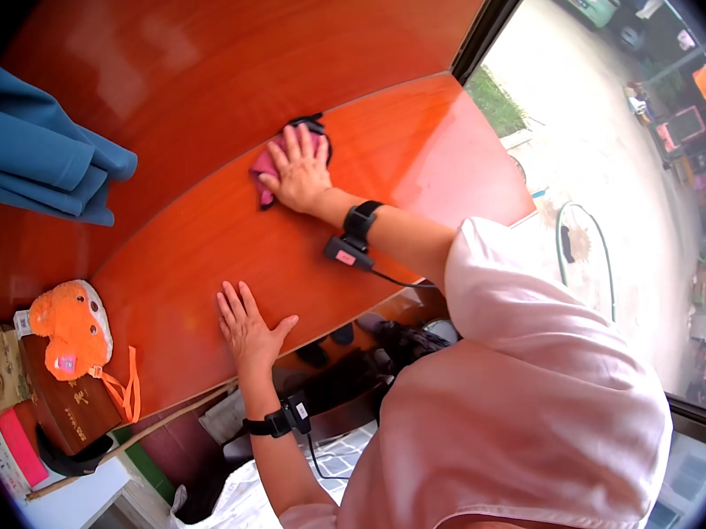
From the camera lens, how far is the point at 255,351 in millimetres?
346

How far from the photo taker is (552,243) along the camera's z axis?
60.52 inches

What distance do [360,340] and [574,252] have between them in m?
1.74

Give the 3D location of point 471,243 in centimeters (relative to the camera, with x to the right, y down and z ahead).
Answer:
(11.9, -2.1, 25.4)

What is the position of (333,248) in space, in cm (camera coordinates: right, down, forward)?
(-2.7, -2.2, 37.1)

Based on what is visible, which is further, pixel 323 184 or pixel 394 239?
pixel 323 184

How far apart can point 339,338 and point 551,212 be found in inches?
67.20

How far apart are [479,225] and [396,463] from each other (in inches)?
10.43

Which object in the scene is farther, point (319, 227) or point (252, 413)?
point (319, 227)

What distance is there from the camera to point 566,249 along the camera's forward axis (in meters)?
1.55

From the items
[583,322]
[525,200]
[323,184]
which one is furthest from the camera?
[525,200]

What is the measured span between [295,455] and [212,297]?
0.29 m

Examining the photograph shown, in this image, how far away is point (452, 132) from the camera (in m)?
0.46

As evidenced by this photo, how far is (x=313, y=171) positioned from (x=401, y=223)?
0.577ft

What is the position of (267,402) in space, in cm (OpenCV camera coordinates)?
(-11.4, 18.0, 31.1)

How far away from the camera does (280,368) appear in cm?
122.6

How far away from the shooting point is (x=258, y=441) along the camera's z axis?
29.0cm

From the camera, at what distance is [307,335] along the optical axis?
45.0 cm

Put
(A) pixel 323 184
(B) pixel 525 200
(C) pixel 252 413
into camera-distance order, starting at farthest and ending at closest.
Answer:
(B) pixel 525 200, (A) pixel 323 184, (C) pixel 252 413

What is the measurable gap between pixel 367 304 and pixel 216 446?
0.97 metres

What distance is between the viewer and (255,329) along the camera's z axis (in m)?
0.38

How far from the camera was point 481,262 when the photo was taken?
24.0cm
